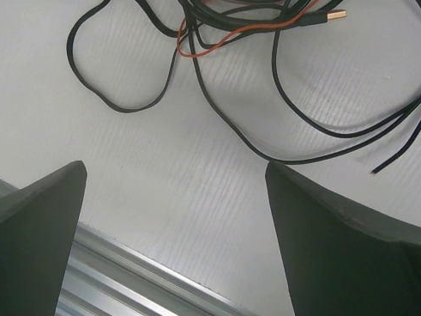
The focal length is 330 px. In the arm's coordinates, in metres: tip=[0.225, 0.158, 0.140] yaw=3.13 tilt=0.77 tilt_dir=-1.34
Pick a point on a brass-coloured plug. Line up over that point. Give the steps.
Brass-coloured plug: at (335, 14)
Spot straight below the gripper: (214, 128)
Error right in the image ≈ 0.087 m
Error up in the image ≈ 0.086 m
Image right, in the arm's axes = (cos(yaw), sin(yaw)) = (cos(3.13), sin(3.13)) = (-1.000, 0.012)
Image up, in the arm's axes = (-sin(yaw), cos(yaw)) = (-0.012, -1.000)
Move = error right × image right + error up × image up = 0.087 × (-1.000, 0.012) + 0.086 × (-0.012, -1.000) = (-0.088, -0.085) m
Goal = tip + move = (0.225, 0.158) + (-0.088, -0.085) = (0.137, 0.073) m
Length of the move = √((-0.088)² + (-0.085)²) = 0.122 m
Lined up before moving (within 0.02 m)? 0.122 ≥ 0.02, so no
